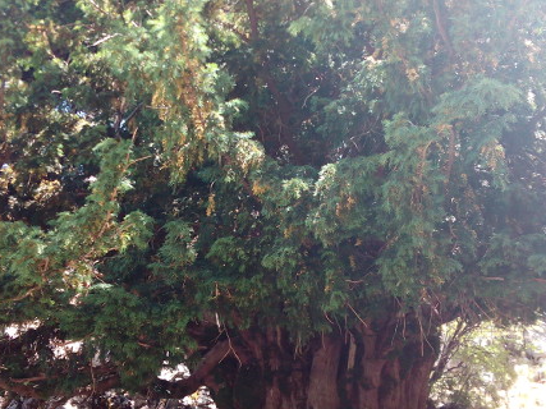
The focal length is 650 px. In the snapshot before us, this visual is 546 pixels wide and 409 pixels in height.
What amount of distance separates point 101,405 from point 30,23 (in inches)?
198

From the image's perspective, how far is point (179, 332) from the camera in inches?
239

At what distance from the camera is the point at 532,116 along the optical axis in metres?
7.11

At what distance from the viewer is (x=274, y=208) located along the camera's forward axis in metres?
5.90

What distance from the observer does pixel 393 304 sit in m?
7.69

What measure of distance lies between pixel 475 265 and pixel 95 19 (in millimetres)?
4835

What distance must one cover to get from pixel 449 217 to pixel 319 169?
1.49 m

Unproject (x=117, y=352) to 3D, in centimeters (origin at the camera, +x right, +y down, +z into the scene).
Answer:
(-144, 137, 603)

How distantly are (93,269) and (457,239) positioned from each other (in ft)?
11.4

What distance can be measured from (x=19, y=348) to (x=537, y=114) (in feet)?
20.6

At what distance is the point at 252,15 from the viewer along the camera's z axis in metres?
7.27

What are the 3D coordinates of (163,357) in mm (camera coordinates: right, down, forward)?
(-1067, 1485, 6329)

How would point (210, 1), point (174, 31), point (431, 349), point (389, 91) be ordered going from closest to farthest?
point (174, 31) < point (389, 91) < point (210, 1) < point (431, 349)

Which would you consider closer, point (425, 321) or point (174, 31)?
point (174, 31)

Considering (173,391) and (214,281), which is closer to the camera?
(214,281)

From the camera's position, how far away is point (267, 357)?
8447 millimetres

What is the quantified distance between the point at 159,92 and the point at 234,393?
467 cm

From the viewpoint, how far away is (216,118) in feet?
19.2

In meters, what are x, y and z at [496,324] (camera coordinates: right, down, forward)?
(2.98, 1.59, 8.62)

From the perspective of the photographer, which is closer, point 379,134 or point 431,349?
point 379,134

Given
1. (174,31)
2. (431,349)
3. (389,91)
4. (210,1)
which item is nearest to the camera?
(174,31)

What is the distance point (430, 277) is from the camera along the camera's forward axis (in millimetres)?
6147

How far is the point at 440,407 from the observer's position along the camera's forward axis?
559 inches
